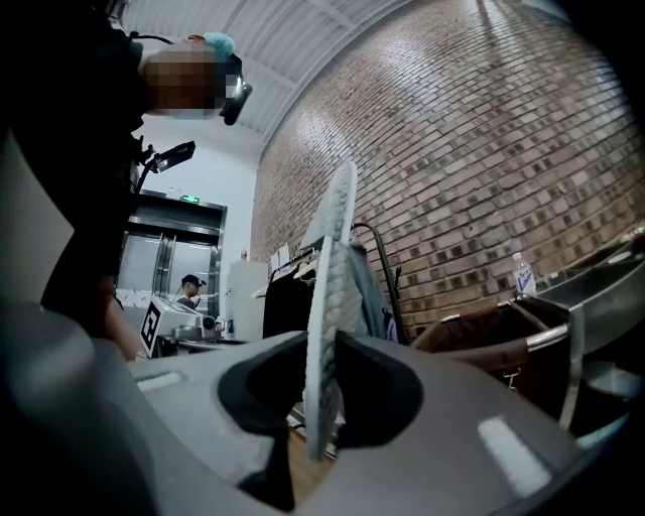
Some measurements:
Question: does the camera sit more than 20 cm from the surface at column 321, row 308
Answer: No.

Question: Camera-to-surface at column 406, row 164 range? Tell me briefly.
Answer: Close to 71.4 cm.

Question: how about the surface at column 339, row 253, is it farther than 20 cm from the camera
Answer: No.

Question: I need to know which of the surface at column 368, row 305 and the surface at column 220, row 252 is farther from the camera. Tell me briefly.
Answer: Farther: the surface at column 220, row 252

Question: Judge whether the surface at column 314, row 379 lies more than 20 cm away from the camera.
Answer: No.

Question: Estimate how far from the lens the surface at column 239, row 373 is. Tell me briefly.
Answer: It's about 5.2 cm away.

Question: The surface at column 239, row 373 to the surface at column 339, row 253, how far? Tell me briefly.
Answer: 9.3 cm

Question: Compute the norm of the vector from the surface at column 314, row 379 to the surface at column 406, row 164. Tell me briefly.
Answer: approx 98.7 cm

